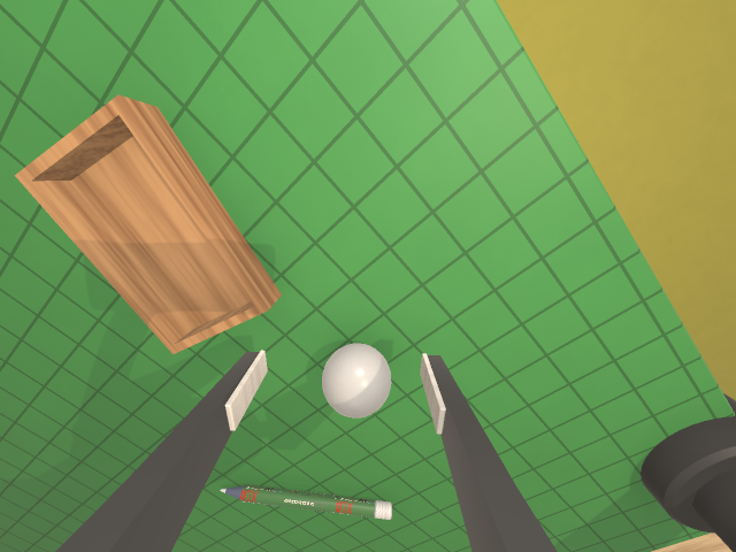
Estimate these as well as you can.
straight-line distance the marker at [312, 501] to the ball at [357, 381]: 6.3in
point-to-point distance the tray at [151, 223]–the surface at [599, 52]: 49.1in
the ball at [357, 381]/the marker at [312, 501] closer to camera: the ball
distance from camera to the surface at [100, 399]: 7.7in
